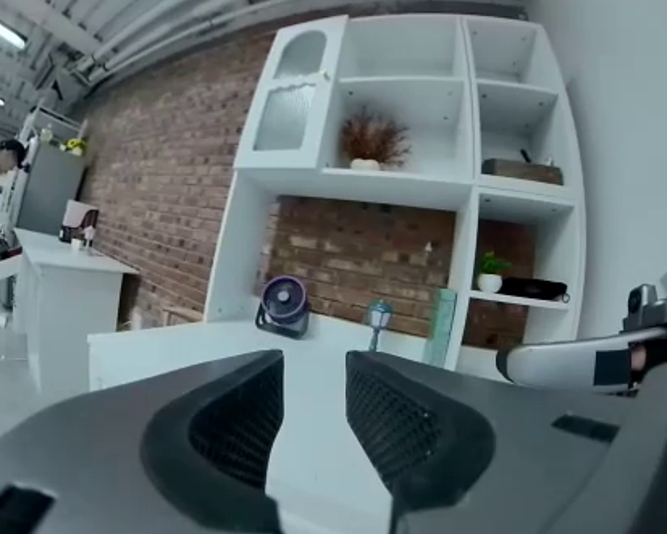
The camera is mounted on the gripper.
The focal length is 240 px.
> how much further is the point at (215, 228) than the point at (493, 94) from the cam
55.3 cm.
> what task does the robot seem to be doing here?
It's not clear from this one frame, but the open, empty gripper is facing a white desk and shelf unit, so it may be about to handle something there.
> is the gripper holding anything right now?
No, nothing between the jaws.
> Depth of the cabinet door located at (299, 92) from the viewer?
65.4 cm.
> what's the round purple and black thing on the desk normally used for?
It looks like a small desk fan, which is used to blow air and cool someone down.
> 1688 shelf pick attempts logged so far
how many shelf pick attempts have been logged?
1688 shelf pick attempts have been logged so far.
